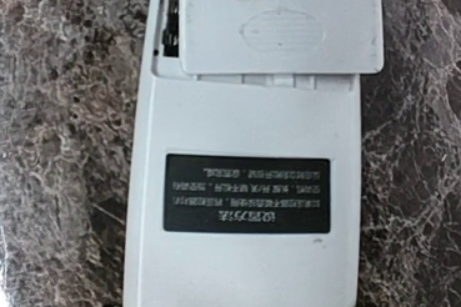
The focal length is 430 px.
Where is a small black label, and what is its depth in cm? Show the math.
Location: (216, 195)
Endpoints: (165, 192), (329, 197)
Apparent span = √((329 - 165)² + (197 - 192)²) = 164 px
Actual span ≈ 3.6 cm
Distance from the camera = focal length × actual span / apparent span = 430 × 3.6 / 164 = 9.4 cm
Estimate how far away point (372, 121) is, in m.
0.121
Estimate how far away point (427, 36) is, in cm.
13.1
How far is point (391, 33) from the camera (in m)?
0.129
